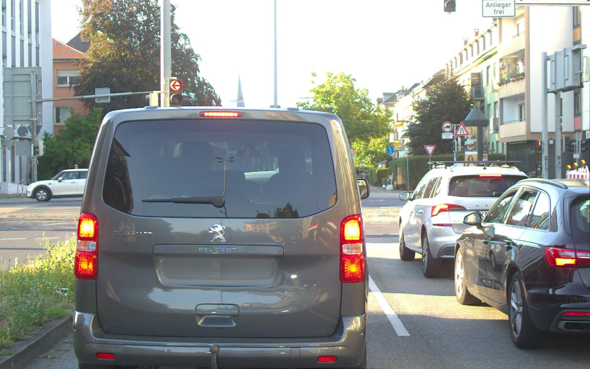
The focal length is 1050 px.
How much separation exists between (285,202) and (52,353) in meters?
3.34

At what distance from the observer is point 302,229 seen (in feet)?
20.5

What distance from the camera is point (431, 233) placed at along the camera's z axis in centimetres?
1471

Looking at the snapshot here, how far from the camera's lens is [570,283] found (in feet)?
26.4

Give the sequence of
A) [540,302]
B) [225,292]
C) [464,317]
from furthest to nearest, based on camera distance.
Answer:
[464,317]
[540,302]
[225,292]

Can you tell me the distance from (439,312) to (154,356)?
564 cm

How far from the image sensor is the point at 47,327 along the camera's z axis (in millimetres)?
9008

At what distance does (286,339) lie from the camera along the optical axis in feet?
20.5

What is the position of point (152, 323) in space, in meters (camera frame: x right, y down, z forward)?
(-0.83, 0.84, 6.26)

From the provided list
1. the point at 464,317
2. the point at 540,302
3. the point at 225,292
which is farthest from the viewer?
the point at 464,317

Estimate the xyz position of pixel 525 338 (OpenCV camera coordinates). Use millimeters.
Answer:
(1917, 1296, 8696)

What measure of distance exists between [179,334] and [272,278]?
2.10 ft

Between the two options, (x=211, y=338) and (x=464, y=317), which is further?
(x=464, y=317)

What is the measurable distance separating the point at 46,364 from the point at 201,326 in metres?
2.39

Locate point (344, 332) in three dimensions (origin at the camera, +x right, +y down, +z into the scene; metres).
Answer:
(0.31, 0.90, 6.27)

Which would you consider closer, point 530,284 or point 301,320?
point 301,320

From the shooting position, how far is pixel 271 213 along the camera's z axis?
624 centimetres

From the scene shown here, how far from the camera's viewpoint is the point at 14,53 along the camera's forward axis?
76135mm

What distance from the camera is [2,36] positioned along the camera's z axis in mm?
72835

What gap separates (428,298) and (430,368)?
14.2 feet

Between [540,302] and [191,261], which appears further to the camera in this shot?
[540,302]

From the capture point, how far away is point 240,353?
6191 millimetres

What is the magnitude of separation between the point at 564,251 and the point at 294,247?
2.84m
